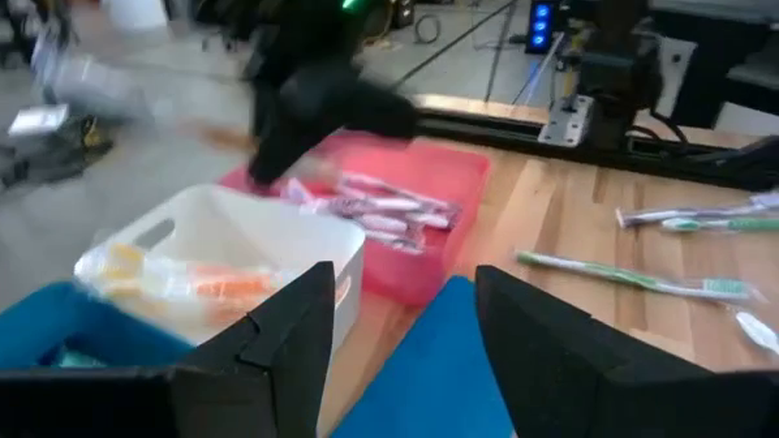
Query: Side offset from my fingertips to the toothbrush at (721, 288) in millimeters? Roughly is fine.
Result: Right: 294 millimeters.
Query: How far should the end effector advance along its axis to be level with the toothbrush at (721, 288) in millimeters? Roughly is fine.
Result: 219 millimeters.
Query: From the camera's perspective on the wrist, up or down to point at the toothbrush at (721, 288)?
Result: Down.
